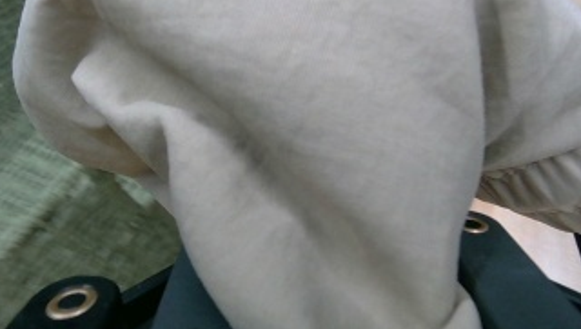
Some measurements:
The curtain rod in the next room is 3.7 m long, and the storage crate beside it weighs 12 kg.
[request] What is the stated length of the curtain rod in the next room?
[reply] 3.7 m.
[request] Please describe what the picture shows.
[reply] The picture shows a close view of a beige fabric item with gathered edging in front of dark gripper parts, with a green textured surface to the left.
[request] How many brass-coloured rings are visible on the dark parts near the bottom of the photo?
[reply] Two rings.
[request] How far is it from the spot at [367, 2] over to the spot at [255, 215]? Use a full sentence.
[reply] Between the spot at [367, 2] and the spot at [255, 215], the distance is 4 cm.
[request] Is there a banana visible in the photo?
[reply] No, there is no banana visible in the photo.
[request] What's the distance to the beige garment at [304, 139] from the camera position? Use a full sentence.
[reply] The range from the camera to the beige garment at [304, 139] is 6 cm.
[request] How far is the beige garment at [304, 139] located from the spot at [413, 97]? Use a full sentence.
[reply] As the crow flies, the beige garment at [304, 139] to the spot at [413, 97] is 2 cm.
